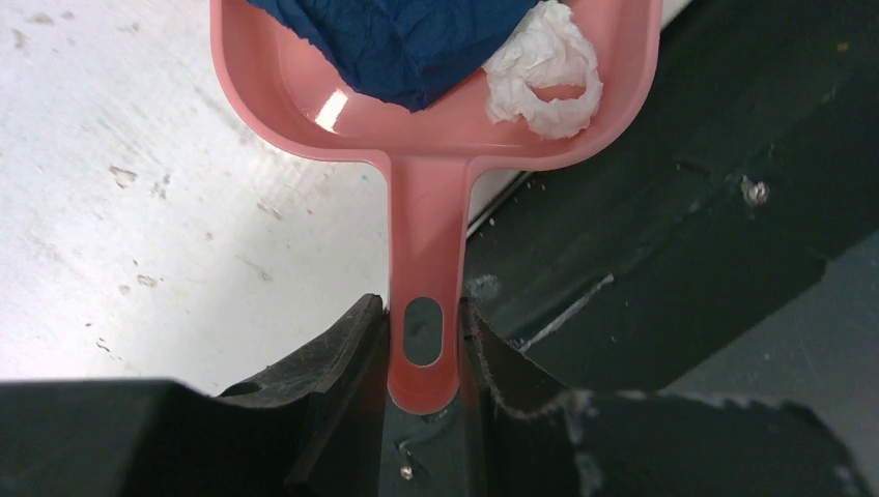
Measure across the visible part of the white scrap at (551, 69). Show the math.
Actual span ≈ 3.6 cm
Opposite edges: (487, 75), (597, 65)
Apparent span = √((597 - 487)² + (75 - 65)²) = 110 px
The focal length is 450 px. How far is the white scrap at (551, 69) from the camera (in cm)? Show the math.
Depth = focal length · actual span / apparent span = 450 · 3.6 / 110 = 14.7 cm
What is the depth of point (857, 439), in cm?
23.7
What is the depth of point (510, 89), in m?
0.148
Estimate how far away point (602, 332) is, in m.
0.230
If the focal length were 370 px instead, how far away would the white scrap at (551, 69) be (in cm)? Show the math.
Depth = focal length · actual span / apparent span = 370 · 3.6 / 110 = 12.1 cm
